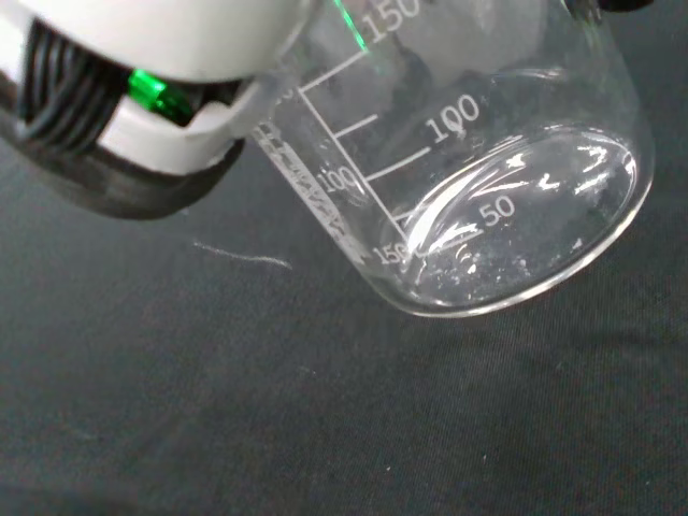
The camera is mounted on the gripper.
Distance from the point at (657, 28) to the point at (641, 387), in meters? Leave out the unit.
0.154

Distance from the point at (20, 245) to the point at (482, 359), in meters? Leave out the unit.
0.265

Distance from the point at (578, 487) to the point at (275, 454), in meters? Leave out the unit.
0.077

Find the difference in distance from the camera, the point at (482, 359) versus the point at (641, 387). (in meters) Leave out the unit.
0.023

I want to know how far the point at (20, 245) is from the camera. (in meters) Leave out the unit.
0.338

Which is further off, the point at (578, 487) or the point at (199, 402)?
point at (199, 402)

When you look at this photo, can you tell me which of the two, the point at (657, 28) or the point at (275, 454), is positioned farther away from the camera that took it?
point at (657, 28)

